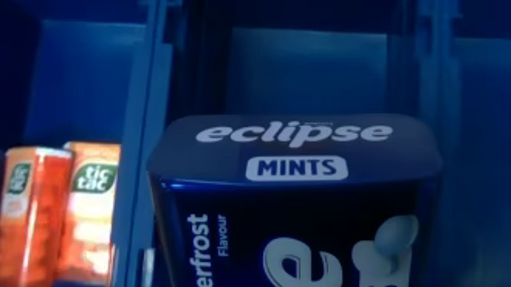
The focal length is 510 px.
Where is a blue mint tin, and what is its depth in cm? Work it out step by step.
Location: (294, 269)
Endpoints: (168, 260), (418, 260)
Span in pixels = 418 - 168 = 250 px
Physical span ≈ 3.3 cm
Distance = focal length · physical span / span in pixels = 510 · 3.3 / 250 = 6.7 cm
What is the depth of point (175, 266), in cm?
6.8
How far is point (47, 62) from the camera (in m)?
0.251
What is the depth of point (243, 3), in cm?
23.1
